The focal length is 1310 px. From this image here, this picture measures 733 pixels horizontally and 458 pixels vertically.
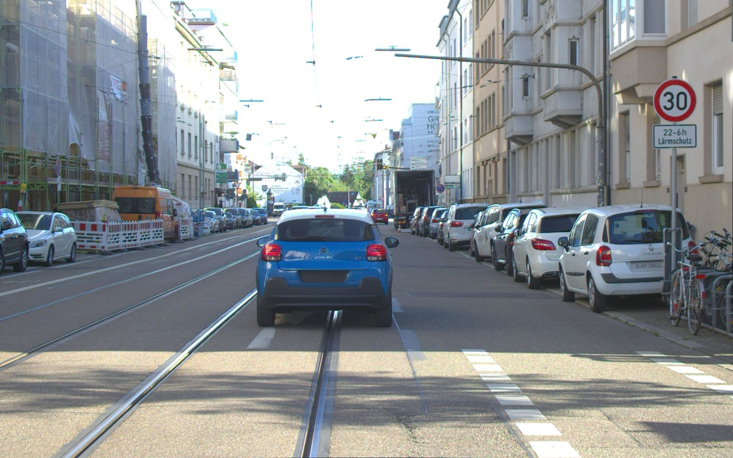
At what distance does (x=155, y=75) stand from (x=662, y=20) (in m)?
37.8

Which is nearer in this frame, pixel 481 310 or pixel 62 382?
pixel 62 382

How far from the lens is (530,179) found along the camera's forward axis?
5917 cm

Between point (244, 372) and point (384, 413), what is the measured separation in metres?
2.50

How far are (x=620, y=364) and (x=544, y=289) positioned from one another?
38.3 feet

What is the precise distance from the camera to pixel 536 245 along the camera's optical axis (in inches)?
986

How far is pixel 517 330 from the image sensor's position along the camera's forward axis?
51.9ft

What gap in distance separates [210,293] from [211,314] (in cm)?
412

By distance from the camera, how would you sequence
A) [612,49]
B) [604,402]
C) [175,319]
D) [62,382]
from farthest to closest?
1. [612,49]
2. [175,319]
3. [62,382]
4. [604,402]

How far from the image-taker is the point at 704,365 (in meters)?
12.5

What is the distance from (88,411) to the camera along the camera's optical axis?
31.5 feet

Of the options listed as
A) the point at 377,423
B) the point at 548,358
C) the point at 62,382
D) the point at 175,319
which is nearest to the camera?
the point at 377,423

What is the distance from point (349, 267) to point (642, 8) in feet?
61.2

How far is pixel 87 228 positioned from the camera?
39894 mm

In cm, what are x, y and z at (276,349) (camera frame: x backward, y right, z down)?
(-1356, -91, 128)

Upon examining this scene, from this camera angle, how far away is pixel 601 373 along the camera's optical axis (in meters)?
11.8

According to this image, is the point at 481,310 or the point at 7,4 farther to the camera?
the point at 7,4

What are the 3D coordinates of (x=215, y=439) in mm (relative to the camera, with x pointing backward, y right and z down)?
(-8352, -949, 1368)

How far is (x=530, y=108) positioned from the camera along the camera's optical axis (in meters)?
54.1

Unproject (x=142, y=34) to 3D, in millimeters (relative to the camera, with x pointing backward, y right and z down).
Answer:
(-62729, -10639, -9054)

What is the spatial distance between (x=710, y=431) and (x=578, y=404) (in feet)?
4.44

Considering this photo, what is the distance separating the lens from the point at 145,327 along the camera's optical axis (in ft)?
51.9

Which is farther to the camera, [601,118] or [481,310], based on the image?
[601,118]
